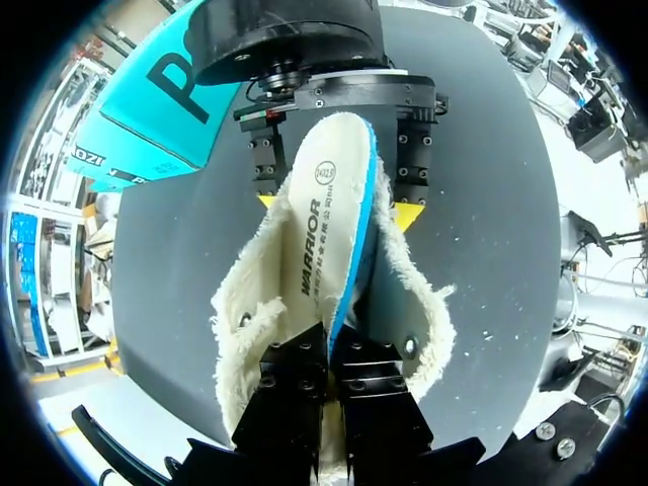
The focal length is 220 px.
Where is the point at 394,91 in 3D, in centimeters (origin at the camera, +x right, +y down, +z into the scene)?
(3.2, -7.9, 8.2)

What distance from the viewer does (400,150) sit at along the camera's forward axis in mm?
108

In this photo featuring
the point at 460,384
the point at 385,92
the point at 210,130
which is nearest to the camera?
the point at 385,92

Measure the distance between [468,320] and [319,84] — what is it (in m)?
0.199

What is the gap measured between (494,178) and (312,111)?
7.52 inches

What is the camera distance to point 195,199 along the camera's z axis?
202 millimetres

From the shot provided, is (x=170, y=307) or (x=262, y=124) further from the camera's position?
(x=170, y=307)

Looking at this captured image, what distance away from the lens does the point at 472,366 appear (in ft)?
0.459

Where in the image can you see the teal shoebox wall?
[153,100]

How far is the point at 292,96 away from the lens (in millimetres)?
105

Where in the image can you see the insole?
(324, 203)

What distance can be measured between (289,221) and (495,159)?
7.95 inches

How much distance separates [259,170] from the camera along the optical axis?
139 mm

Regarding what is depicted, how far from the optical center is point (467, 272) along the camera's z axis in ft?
0.490

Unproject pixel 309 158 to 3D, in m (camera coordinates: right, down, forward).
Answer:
(-0.012, -0.050, 0.111)

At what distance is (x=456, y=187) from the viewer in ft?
0.512

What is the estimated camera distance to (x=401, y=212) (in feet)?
0.411

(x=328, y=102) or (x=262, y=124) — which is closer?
(x=328, y=102)

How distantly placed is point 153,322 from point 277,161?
10.72 inches
